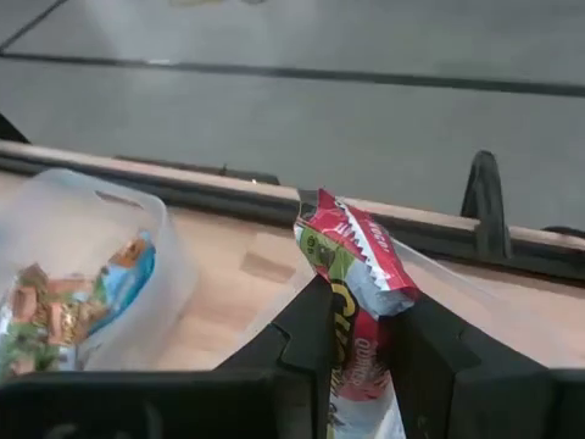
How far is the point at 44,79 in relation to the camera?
2462mm

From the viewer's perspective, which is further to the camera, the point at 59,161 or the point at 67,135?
the point at 67,135

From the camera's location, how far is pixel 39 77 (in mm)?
2486

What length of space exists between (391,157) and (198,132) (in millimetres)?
908

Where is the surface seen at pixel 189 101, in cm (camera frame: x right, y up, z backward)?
(-51.4, 59.0, -202.6)

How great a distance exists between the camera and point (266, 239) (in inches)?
13.75

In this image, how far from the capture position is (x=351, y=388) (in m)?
0.096

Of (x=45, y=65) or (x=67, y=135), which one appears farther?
(x=45, y=65)

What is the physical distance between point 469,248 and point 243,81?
1944 millimetres

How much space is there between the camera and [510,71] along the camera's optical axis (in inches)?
66.74

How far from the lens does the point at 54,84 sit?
7.866 feet

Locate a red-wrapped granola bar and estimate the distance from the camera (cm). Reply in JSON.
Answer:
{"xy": [352, 262], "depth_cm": 8.8}

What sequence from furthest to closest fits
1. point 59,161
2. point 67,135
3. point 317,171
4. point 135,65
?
point 135,65 → point 67,135 → point 317,171 → point 59,161

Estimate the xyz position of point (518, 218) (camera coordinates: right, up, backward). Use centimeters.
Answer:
(74.0, 0.2, -124.6)

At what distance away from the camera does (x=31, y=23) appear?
3.019 m

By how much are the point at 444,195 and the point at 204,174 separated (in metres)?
1.146

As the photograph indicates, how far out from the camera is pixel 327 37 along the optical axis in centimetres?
214.8

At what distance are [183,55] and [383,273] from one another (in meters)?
2.528
